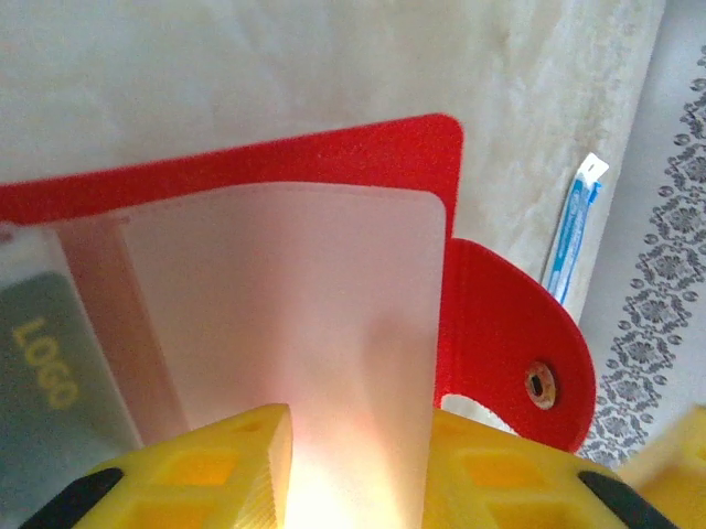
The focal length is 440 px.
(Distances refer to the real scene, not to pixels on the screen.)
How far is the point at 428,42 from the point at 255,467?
5.21 inches

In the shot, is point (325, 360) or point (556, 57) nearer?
point (325, 360)

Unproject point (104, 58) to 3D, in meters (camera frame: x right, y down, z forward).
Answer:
(-0.040, -0.034, 0.070)

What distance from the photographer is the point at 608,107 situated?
356 mm

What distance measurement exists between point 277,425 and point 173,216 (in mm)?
49

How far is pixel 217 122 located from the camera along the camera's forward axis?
8.9cm

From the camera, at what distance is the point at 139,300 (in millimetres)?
91

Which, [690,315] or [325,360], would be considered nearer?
[325,360]

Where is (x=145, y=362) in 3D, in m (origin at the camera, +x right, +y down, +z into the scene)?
(-0.043, 0.020, 0.093)

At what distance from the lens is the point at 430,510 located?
0.071 meters

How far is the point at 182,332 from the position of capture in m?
0.101

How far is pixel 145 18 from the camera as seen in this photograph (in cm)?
7.3

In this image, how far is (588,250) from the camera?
1.507 ft

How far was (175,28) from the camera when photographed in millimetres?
78

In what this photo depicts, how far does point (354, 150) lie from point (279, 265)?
4.1 cm

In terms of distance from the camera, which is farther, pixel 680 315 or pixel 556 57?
pixel 680 315

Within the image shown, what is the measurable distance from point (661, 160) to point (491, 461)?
59.1 centimetres
